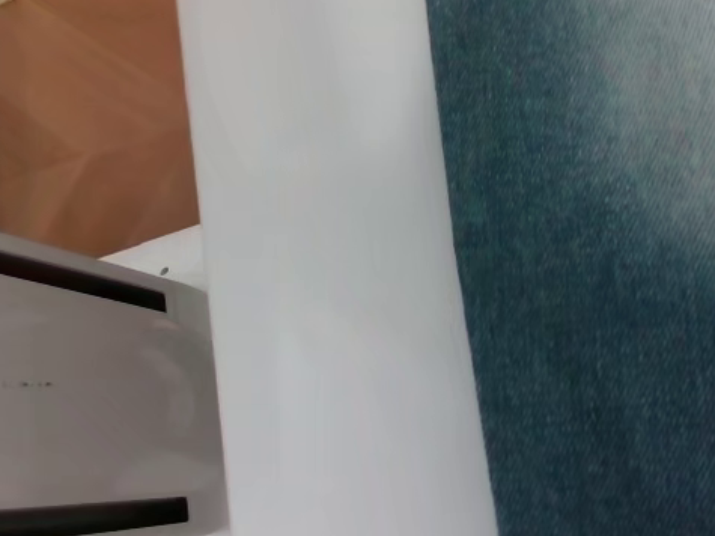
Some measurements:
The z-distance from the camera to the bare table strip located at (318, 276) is 25.8 cm.
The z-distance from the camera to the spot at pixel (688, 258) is 21.6 cm.
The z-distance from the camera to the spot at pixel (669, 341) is 21.4 cm.
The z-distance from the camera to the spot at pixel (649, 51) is 22.7 cm.
